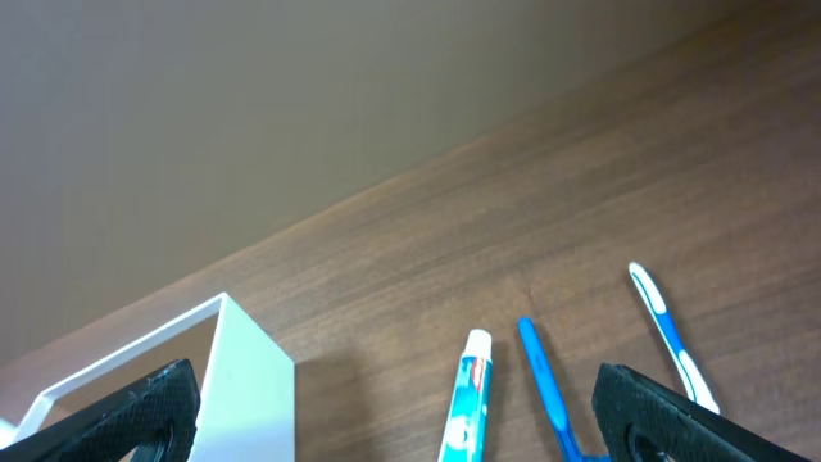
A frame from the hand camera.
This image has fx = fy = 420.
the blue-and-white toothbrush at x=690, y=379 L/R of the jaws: right
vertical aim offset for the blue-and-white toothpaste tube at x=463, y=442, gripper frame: 0.15 m down
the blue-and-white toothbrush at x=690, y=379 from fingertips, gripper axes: 0.16 m to the right, 0.10 m down, 0.10 m forward
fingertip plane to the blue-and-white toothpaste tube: 0.10 m
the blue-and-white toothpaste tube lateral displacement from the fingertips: 0.03 m to the right
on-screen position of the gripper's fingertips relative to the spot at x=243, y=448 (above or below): above
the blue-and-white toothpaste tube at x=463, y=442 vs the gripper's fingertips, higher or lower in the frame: lower
